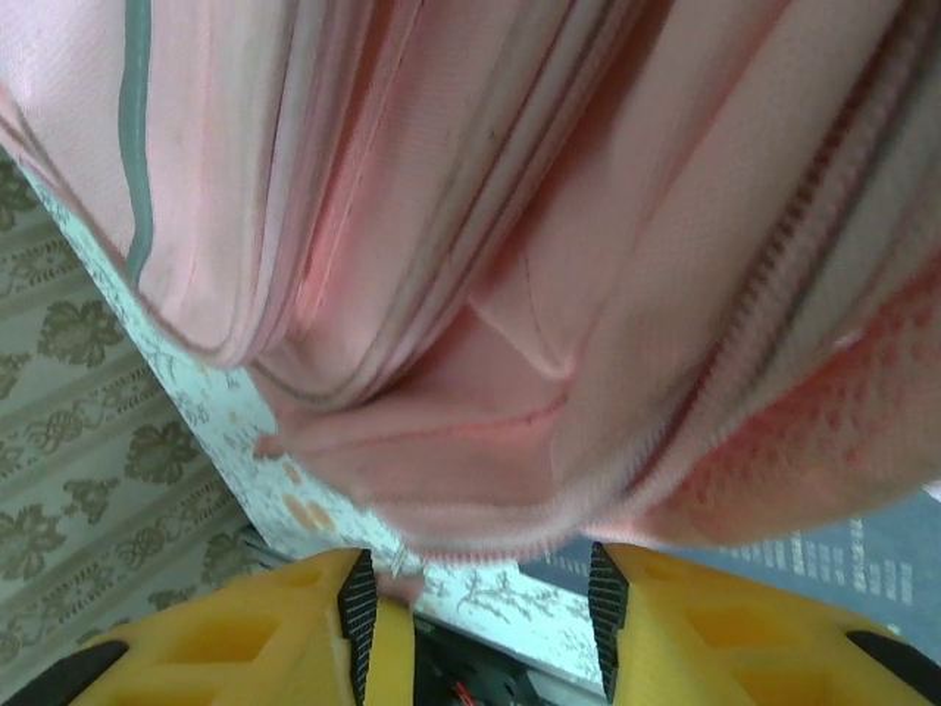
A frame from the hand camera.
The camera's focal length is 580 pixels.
How far should the hand move laterally to line up with the dark blue booklet in inches?
Right: 4.0 in.
How much farther forward along the tool axis is the dark blue booklet than the fingertips in inches?
1.5 in.
